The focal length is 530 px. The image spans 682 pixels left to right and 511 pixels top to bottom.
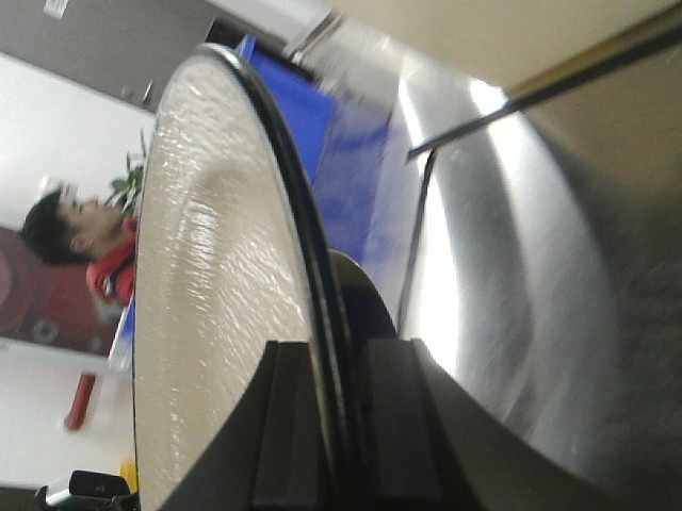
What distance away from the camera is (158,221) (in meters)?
0.239

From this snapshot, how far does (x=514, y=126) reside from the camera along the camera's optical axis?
494 mm

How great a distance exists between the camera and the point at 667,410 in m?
0.297

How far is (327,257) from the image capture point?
0.331ft

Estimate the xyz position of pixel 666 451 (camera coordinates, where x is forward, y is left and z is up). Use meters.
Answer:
(0.289, -0.178, -0.116)

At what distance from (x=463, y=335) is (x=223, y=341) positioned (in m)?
0.281

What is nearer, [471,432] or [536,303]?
[471,432]

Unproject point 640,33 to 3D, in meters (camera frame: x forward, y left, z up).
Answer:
(0.387, -0.220, 0.151)

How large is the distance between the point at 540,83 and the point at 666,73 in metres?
0.121

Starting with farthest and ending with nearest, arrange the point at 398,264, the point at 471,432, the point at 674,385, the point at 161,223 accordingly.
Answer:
the point at 398,264 > the point at 674,385 > the point at 161,223 > the point at 471,432

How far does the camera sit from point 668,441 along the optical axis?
290 mm

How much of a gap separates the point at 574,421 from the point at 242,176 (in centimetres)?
27.8

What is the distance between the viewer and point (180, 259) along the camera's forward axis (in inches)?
9.25

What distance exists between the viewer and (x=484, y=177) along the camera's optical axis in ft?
1.666

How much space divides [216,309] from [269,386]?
0.438ft

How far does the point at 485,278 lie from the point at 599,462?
171mm

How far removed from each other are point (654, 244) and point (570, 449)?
0.140m

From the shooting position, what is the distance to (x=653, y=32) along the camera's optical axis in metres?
0.377

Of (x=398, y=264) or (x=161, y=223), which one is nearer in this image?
(x=161, y=223)

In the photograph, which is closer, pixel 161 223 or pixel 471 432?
pixel 471 432

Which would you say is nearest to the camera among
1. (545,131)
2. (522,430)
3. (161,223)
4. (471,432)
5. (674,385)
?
(471,432)

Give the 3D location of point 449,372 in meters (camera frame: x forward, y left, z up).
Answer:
(0.457, -0.094, -0.115)

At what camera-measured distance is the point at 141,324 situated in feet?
0.837
